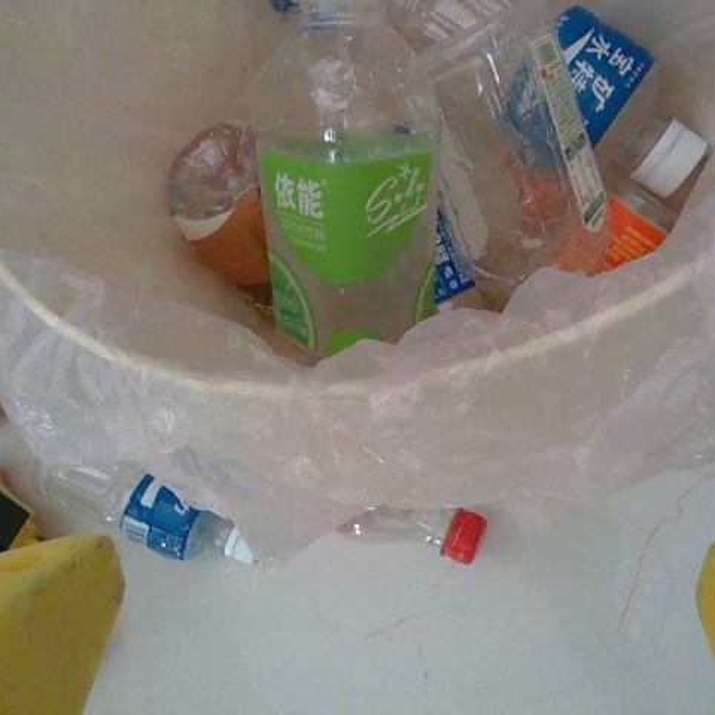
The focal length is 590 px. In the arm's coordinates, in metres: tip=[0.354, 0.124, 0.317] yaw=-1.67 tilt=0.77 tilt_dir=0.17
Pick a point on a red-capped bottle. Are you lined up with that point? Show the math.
Red-capped bottle: at (419, 526)
Spot straight below the gripper: (523, 530)
Gap right in the image ≈ -0.069 m
Gap up in the image ≈ 0.002 m
Image right, in the arm's axes = (cos(yaw), sin(yaw)) = (cos(-1.67), sin(-1.67)) = (-0.099, -0.995)
Image up, in the arm's axes = (-sin(yaw), cos(yaw)) = (0.995, -0.099)
Move = gap right × image right + gap up × image up = -0.069 × (-0.099, -0.995) + 0.002 × (0.995, -0.099) = (0.009, 0.068) m
Goal = tip + move = (0.354, 0.124) + (0.009, 0.068) = (0.363, 0.192) m
Distance to move = √(0.009² + 0.068²) = 0.069 m
Lined up (within 0.02 m)? 0.069 ≥ 0.02, so no
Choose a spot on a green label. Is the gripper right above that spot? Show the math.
Green label: at (347, 224)
Spot straight below the gripper: (523, 530)
Gap right in the image ≈ -0.039 m
Gap up in the image ≈ 0.103 m
Image right, in the arm's axes = (cos(yaw), sin(yaw)) = (cos(-1.67), sin(-1.67)) = (-0.099, -0.995)
Image up, in the arm's axes = (-sin(yaw), cos(yaw)) = (0.995, -0.099)
Move = gap right × image right + gap up × image up = -0.039 × (-0.099, -0.995) + 0.103 × (0.995, -0.099) = (0.106, 0.029) m
Goal = tip + move = (0.354, 0.124) + (0.106, 0.029) = (0.460, 0.153) m
Distance to move = √(0.106² + 0.029²) = 0.110 m
Lined up (within 0.02 m)? 0.110 ≥ 0.02, so no
